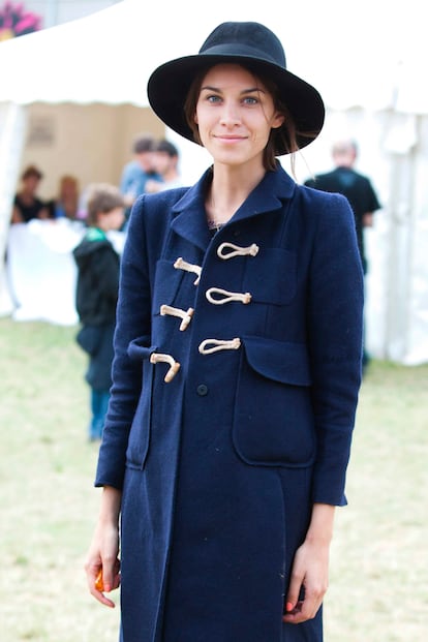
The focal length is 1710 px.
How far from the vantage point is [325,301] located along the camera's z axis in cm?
326

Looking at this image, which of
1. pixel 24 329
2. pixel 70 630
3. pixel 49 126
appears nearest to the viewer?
pixel 70 630

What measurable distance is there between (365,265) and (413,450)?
3674 mm

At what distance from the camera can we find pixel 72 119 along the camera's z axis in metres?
26.4

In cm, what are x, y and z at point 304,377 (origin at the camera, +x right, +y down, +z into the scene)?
(17, 11, 328)

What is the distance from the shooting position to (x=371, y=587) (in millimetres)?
6889

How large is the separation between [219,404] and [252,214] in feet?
1.25

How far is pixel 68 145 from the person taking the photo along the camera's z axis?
2645 centimetres

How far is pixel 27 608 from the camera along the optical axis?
642cm

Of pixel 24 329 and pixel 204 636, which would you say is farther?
pixel 24 329

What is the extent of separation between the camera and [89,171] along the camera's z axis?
2691cm

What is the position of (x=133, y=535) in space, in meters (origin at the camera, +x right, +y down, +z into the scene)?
(-0.16, 0.42, 3.39)

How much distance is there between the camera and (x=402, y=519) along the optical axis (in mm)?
8366

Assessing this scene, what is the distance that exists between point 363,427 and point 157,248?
8.16 meters

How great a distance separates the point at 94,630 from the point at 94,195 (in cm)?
482

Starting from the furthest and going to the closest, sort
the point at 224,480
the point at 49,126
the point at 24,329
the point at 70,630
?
the point at 49,126 → the point at 24,329 → the point at 70,630 → the point at 224,480

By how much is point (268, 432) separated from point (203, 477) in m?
0.15

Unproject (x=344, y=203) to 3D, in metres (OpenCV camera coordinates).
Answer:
(0.26, -0.23, 3.35)

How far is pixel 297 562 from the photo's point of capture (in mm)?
3268

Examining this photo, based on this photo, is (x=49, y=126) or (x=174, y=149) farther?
(x=49, y=126)

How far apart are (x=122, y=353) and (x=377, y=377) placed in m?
10.9

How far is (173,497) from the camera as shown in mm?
3238

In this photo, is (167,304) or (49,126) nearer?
(167,304)
